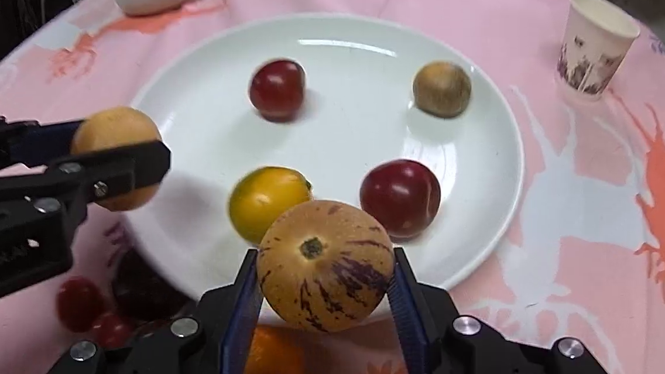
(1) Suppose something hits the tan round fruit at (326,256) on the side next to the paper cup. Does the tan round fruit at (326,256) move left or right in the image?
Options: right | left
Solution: left
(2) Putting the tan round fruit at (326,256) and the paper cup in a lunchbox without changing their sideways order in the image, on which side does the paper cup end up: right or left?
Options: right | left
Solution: right
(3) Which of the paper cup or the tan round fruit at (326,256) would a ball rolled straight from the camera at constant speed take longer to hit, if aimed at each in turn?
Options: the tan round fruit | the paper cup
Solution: the paper cup
